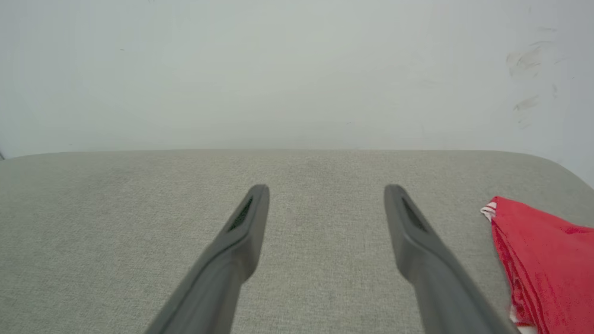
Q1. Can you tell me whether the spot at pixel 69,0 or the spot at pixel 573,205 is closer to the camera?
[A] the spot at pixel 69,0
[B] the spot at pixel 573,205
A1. [B]

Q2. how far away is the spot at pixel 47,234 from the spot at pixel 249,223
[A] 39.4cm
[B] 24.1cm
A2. [A]

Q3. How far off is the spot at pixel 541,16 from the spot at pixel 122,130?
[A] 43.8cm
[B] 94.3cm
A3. [B]

